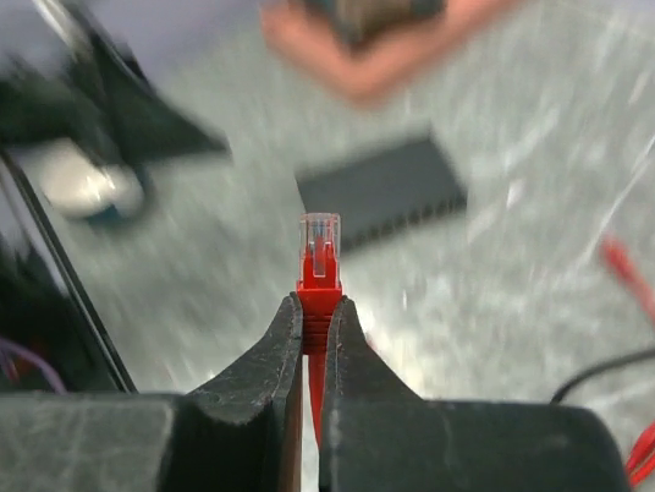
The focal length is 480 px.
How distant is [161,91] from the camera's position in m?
0.700

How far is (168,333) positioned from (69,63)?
0.274 m

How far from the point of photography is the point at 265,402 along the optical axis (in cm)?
7.0

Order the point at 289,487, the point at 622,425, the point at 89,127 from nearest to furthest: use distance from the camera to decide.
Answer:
the point at 289,487
the point at 89,127
the point at 622,425

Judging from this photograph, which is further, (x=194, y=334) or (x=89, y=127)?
(x=194, y=334)

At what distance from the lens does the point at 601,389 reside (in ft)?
1.248

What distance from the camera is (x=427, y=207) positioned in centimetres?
47.2

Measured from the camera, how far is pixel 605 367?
1.270 ft

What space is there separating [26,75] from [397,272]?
0.343 meters

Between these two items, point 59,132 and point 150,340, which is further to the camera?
point 150,340

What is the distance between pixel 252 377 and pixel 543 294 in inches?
15.90

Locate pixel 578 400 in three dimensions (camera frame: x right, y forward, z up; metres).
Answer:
(0.203, 0.380, -0.125)

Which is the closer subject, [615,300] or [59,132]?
[59,132]

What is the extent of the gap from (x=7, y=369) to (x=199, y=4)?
55.3 centimetres

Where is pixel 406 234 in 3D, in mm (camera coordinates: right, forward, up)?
(81, 491, 12)

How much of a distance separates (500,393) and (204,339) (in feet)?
0.926

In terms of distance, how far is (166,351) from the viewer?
48.5 centimetres

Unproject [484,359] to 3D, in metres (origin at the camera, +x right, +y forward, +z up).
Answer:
(0.136, 0.413, -0.098)

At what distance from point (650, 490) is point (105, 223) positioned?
23.21 inches

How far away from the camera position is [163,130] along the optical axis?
0.331 meters

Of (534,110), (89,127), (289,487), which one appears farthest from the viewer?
(534,110)

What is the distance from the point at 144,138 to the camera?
0.328 meters

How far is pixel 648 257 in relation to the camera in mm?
425
